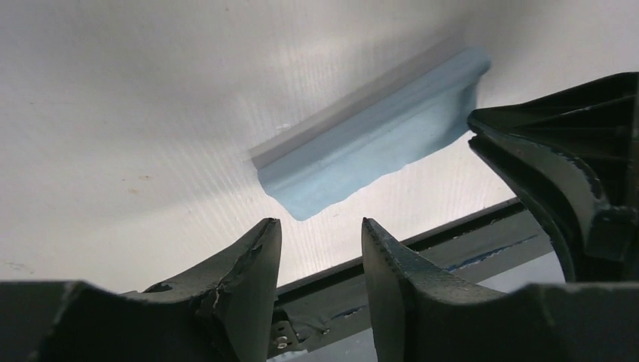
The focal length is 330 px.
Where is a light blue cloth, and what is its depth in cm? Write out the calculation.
Pixel: (414, 122)
Edge pixels: (278, 201), (476, 86)
Size in the image = sqrt((476 - 278)^2 + (201 - 86)^2) = 229 px
Real size ≈ 14.2 cm
Distance = focal length * real size / size in the image = 330 * 14.2 / 229 = 20.5 cm
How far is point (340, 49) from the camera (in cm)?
15.9
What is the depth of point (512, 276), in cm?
46.6
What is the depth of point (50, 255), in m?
0.174
